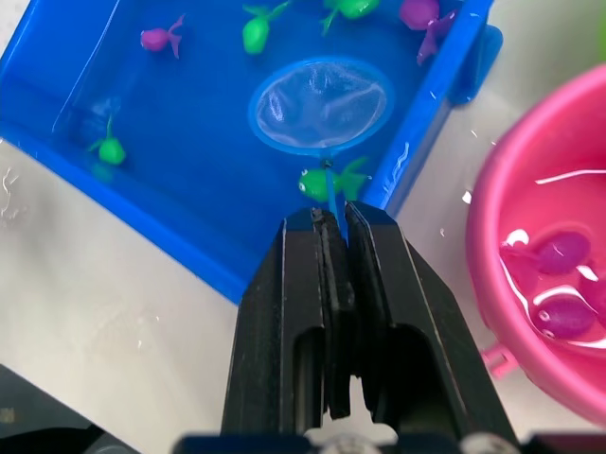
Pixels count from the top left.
(1) Under 20 centimetres from the camera, point (24, 78)? (Y/N)
Solution: N
(2) Quick one: how much further out is point (267, 174) than point (437, 70) (cm)?
Solution: 8.5 centimetres behind.
(3) what depth is point (511, 150) at
I need it in cm.
Solution: Estimated at 12.1 centimetres.
(4) Which is nearest the camera out of point (88, 395) and point (441, 173)?
Solution: Going with point (441, 173).
(5) In this image, is point (548, 264) over 35 centimetres away from the camera? (Y/N)
Solution: N
